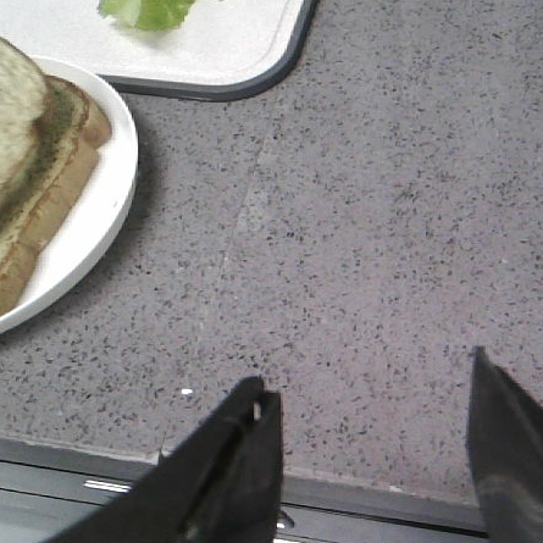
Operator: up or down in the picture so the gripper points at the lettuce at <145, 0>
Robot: up
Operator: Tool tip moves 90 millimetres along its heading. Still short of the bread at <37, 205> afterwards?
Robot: Yes.
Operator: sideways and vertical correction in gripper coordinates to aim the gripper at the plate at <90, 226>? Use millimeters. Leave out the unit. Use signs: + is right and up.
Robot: [-136, -22]
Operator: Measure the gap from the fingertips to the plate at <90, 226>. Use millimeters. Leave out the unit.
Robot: 230
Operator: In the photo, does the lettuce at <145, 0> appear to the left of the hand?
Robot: Yes.
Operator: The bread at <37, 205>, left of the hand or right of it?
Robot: left
